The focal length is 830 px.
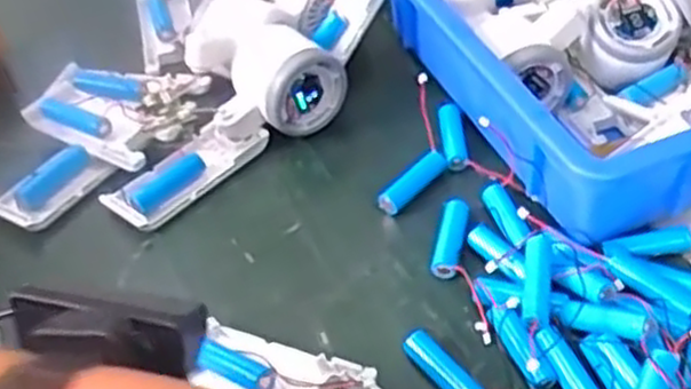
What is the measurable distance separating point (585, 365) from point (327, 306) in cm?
14.0

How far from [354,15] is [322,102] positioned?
67 millimetres

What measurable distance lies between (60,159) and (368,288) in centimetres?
21.4

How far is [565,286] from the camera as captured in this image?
1.389 feet

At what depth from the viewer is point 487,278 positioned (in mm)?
436

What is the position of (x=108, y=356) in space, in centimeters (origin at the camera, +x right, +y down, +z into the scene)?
(-8.5, 5.8, 30.8)

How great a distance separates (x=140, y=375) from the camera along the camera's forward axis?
0.300m

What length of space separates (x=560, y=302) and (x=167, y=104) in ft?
0.948

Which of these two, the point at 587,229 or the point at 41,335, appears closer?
the point at 41,335

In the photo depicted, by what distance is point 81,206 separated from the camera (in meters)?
0.523

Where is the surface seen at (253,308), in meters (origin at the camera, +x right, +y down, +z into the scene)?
(-0.049, 0.062, 0.455)

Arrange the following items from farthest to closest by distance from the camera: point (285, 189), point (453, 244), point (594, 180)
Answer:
point (285, 189)
point (453, 244)
point (594, 180)

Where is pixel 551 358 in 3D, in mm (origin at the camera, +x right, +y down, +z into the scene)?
(102, 81, 401)

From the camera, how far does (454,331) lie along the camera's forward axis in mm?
432

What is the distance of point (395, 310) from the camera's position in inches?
17.60

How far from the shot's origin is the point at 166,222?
50.7 centimetres

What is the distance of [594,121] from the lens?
0.512 meters

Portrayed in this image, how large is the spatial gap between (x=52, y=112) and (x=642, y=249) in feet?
1.223

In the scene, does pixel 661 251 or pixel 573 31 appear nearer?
pixel 661 251

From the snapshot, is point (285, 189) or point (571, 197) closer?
point (571, 197)

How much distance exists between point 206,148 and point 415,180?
13.8 centimetres

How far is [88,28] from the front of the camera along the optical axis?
820 mm

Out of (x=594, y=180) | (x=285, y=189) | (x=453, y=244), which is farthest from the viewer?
(x=285, y=189)
